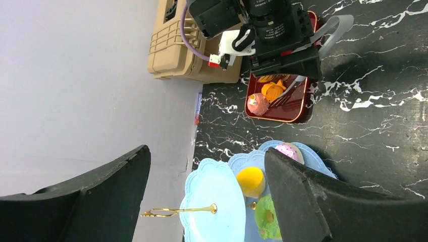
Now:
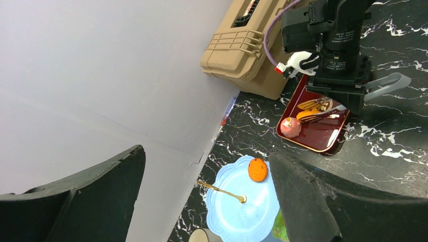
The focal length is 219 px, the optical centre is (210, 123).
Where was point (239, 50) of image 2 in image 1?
[175, 44]
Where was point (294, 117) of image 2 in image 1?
[259, 92]
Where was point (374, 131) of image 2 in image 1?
[338, 84]
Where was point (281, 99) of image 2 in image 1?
[242, 79]
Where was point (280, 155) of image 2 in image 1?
on the gripper
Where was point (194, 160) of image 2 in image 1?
[180, 169]
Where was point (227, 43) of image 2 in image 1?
[163, 40]
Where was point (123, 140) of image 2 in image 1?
hidden
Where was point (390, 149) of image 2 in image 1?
[359, 100]
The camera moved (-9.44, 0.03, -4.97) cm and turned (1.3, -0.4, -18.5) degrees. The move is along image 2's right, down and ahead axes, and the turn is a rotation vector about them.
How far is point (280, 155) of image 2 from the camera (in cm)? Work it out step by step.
Match in image 1: it moves with the camera, so can't triangulate
Depth ≈ 12.5 cm
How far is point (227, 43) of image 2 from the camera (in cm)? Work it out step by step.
Match in image 1: (163, 40)
Lens distortion: small
Without the rotation = (163, 40) rotated by (-1.3, 0.4, 18.5) degrees = (193, 35)
Disparity in x = 193 - 227 = -34 px
Pixels from centre = 193 - 210 = -17 px
Depth = (focal length * move right - pixels from centre * move ahead) / disparity = (219 * (-9.44) - (-17) * (-4.97)) / (-34) = (-2067.36 - 84.49) / (-34) = -2151.85 / (-34) = 63.3 cm
